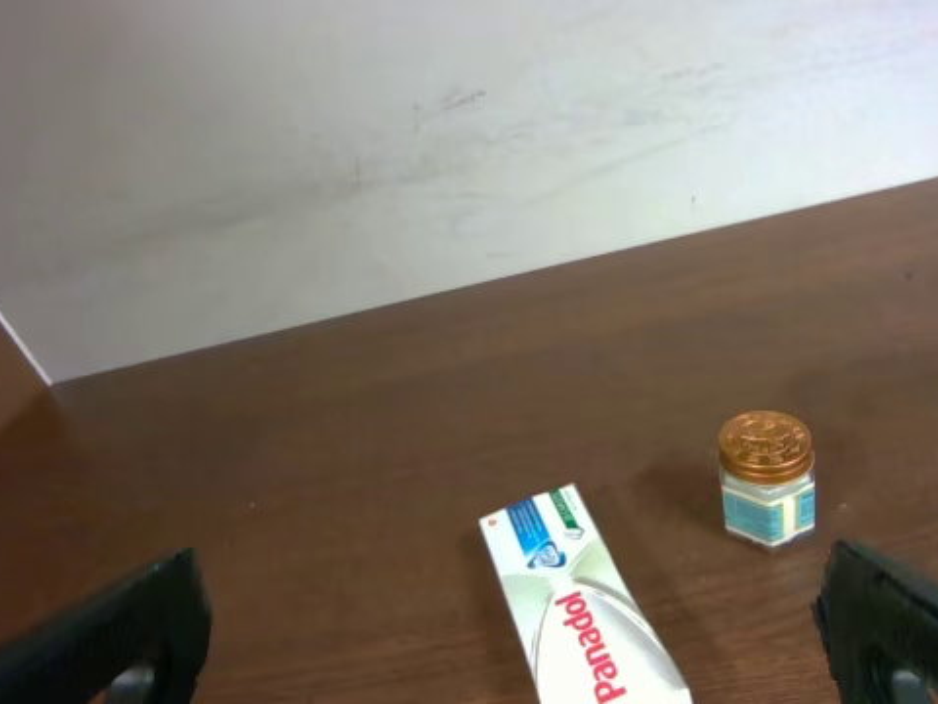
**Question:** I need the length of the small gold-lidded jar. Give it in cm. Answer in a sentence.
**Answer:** From one end to the other, the small gold-lidded jar is roughly 6.0 cm.

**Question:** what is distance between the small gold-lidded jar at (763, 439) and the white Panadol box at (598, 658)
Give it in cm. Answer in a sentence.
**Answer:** The distance from the small gold-lidded jar at (763, 439) to the white Panadol box at (598, 658) is 11.6 cm.

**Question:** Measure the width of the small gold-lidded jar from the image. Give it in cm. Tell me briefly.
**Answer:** In reality, the small gold-lidded jar is 3.9 cm wide.

